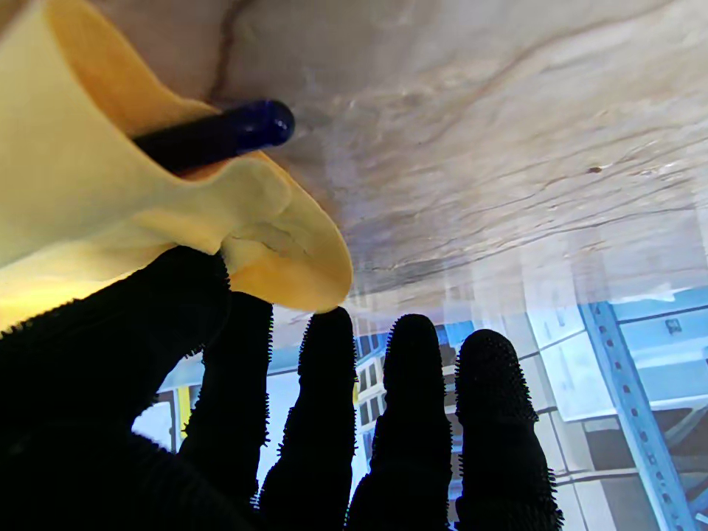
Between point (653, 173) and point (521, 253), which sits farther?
point (521, 253)

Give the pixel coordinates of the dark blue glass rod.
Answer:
(214, 138)

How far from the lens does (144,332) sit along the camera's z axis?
0.06m

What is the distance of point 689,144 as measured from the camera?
0.09m

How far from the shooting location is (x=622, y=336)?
0.33 metres

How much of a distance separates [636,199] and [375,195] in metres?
0.08

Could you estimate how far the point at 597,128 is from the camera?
80mm

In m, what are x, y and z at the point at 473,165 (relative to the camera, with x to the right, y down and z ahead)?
(0.024, -0.020, 0.086)

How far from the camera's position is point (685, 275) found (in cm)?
26.7

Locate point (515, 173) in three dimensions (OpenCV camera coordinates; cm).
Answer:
(3.4, -2.0, 9.3)

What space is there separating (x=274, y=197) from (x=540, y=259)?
0.444 feet

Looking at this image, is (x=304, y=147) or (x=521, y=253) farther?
(x=521, y=253)

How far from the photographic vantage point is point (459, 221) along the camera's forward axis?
0.12 metres

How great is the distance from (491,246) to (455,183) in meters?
0.06

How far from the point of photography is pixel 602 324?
338 millimetres

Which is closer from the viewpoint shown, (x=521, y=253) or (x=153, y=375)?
(x=153, y=375)

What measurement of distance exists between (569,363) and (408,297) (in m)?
0.19

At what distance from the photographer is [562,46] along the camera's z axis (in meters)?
0.06
